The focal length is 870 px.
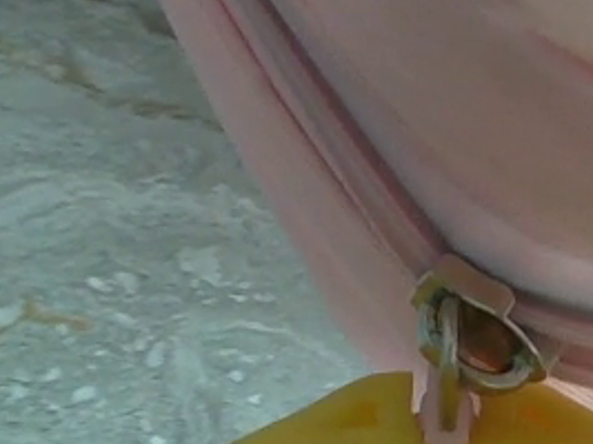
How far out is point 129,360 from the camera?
196 mm

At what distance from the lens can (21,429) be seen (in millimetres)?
191

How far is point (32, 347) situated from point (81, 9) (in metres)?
0.070

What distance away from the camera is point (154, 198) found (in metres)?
0.195

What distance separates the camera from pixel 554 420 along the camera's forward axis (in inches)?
3.15

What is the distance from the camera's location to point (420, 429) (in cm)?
7.9

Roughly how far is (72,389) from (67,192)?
0.041 m

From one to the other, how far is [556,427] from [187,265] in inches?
5.04

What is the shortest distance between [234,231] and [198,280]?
0.042ft

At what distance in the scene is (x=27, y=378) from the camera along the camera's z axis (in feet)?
0.625

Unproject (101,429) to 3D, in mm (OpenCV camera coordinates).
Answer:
(-40, 42, 195)

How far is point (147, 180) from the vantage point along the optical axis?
194 mm

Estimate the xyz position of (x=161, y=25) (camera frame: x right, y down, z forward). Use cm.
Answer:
(-2.9, -4.3, 19.3)

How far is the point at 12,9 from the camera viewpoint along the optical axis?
18.4cm

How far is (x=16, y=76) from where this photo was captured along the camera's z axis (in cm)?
18.6

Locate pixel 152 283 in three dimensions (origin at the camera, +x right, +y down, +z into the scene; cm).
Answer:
(-3.0, 1.2, 19.6)
